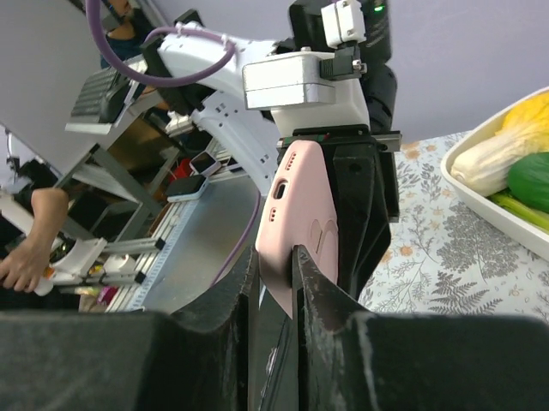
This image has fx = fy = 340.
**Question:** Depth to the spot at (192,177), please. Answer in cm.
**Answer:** Close to 104.4 centimetres.

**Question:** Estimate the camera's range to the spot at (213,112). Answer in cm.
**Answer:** Close to 50.8 centimetres.

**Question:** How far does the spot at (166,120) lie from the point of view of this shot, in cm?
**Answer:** Around 171.8 centimetres.

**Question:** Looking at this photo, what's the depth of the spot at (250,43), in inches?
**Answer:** Roughly 14.1 inches from the viewpoint.

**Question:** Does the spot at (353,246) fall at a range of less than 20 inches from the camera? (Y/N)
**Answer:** Y

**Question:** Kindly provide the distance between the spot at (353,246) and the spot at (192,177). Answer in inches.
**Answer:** It's about 35.2 inches.

